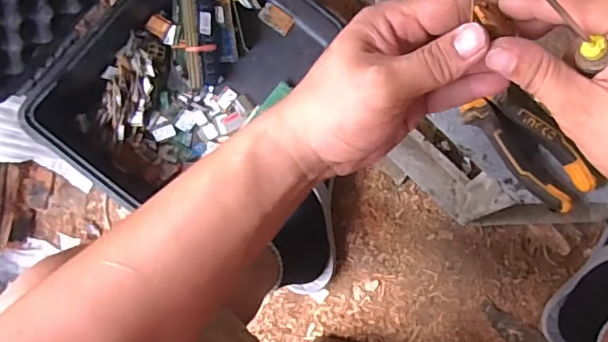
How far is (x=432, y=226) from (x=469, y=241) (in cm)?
6.1

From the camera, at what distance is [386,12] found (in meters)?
0.258

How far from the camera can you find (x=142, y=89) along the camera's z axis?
2.541 ft

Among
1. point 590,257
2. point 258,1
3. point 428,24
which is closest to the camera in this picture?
point 428,24

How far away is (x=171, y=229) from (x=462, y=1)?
18.3 cm

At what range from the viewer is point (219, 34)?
0.777m

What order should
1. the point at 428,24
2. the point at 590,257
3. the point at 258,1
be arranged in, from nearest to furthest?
1. the point at 428,24
2. the point at 590,257
3. the point at 258,1

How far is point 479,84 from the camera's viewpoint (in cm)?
27.0

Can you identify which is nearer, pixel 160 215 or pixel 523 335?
pixel 160 215

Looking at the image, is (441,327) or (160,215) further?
(441,327)

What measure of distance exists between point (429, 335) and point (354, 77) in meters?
0.626

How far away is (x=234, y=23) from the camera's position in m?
0.789

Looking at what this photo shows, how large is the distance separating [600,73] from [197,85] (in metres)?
0.640

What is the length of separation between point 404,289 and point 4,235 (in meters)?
0.586

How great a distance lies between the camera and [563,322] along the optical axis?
0.692 m

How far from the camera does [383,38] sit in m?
0.254

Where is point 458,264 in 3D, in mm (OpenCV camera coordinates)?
(237, 141, 760)

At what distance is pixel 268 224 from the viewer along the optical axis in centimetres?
28.4

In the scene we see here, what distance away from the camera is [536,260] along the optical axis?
73.0cm

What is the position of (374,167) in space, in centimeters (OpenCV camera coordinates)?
(11.2, -0.7, 79.0)

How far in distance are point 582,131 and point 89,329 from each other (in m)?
0.244

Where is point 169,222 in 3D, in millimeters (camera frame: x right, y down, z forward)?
(-63, 24, 273)

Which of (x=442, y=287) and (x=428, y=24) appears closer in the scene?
(x=428, y=24)
